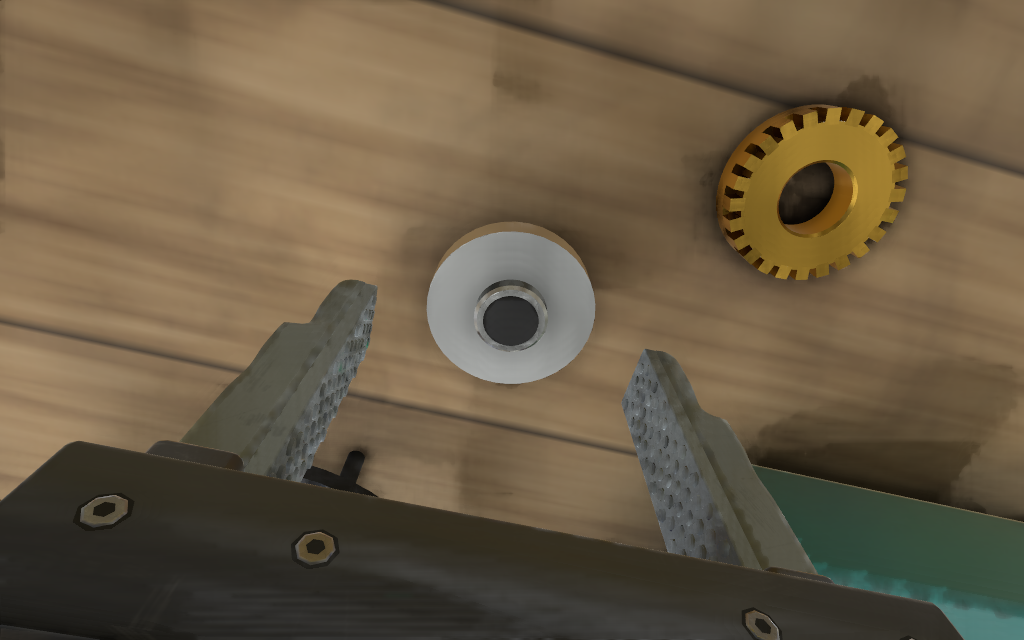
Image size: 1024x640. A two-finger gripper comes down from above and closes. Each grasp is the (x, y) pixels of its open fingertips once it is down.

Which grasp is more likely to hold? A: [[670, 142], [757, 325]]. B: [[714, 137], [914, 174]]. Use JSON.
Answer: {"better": "B", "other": "slips"}

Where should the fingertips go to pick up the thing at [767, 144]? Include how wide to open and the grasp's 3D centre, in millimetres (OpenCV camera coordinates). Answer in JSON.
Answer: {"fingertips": [[738, 286], [878, 78]], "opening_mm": 82, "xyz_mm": [106, -47, 195]}

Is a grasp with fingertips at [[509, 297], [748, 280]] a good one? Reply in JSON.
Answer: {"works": false, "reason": "finger_hits_object"}

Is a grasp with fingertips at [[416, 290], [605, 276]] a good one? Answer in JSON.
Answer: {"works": true}

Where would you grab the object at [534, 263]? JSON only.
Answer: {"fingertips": [[407, 282], [613, 285]]}

